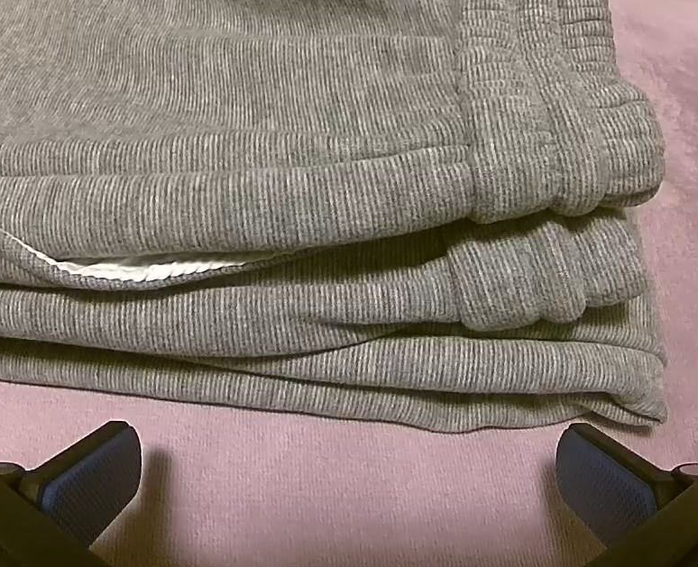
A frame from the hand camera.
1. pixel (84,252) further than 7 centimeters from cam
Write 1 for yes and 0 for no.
1
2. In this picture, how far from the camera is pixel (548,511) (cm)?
16.9 centimeters
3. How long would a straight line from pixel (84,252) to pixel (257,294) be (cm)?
4.1 centimeters
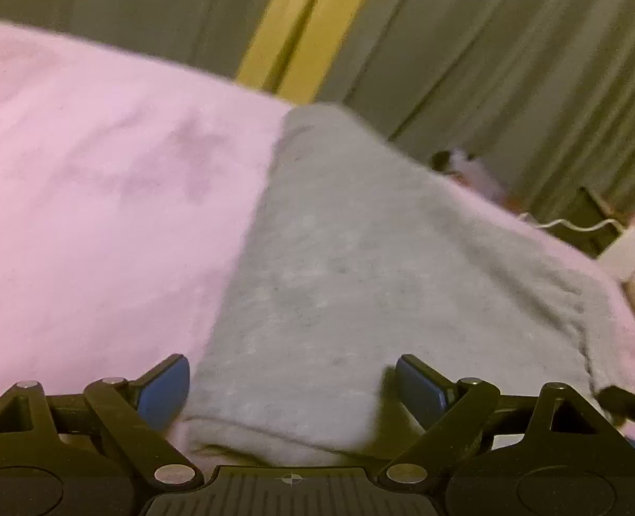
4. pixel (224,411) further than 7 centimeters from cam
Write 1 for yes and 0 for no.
1
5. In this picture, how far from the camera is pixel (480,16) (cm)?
93.8 centimeters
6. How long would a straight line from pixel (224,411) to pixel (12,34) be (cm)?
50.8 centimeters
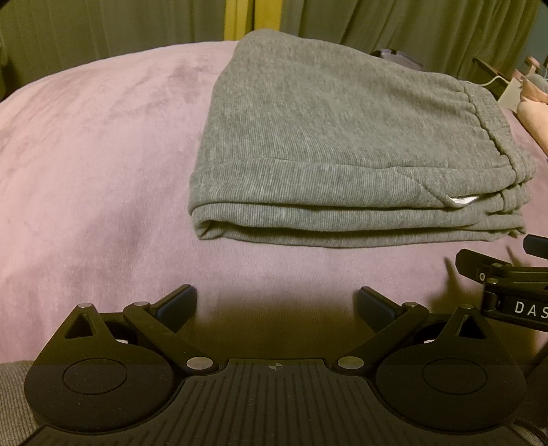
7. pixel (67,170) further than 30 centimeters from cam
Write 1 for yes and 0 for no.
0
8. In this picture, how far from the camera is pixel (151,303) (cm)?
13.8 centimeters
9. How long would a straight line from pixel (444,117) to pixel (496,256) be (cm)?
14.4 centimeters
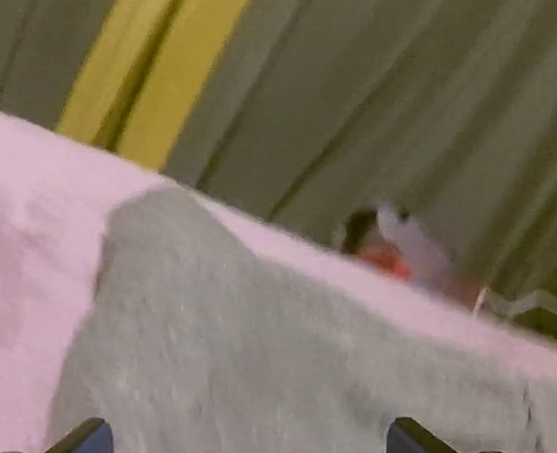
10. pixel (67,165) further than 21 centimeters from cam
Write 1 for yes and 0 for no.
1
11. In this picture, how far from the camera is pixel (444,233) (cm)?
144.5 centimeters
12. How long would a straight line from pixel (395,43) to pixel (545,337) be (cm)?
81.1 centimeters
